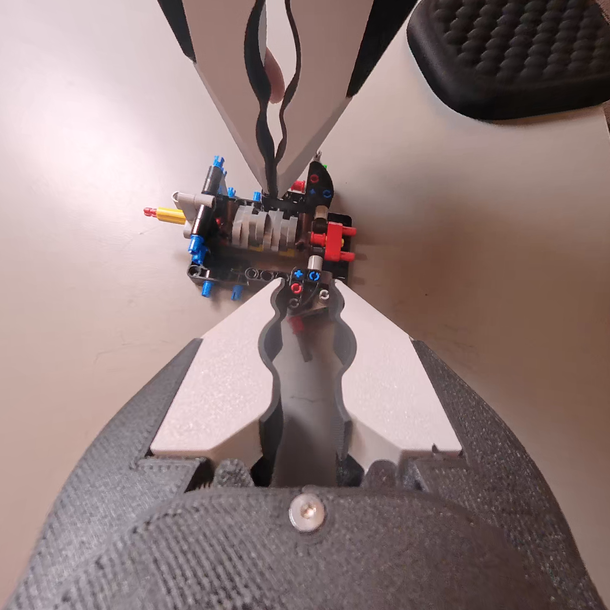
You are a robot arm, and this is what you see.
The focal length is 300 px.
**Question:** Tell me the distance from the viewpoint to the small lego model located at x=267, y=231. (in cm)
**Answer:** 15.3 cm

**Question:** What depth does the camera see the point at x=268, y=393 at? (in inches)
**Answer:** 3.0 in

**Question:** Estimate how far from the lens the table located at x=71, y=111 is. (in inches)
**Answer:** 7.7 in

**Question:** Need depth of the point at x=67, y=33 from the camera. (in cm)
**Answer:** 21.5 cm

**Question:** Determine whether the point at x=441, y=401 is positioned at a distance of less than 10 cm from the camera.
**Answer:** yes

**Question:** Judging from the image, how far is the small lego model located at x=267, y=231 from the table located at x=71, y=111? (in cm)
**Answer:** 16.4 cm

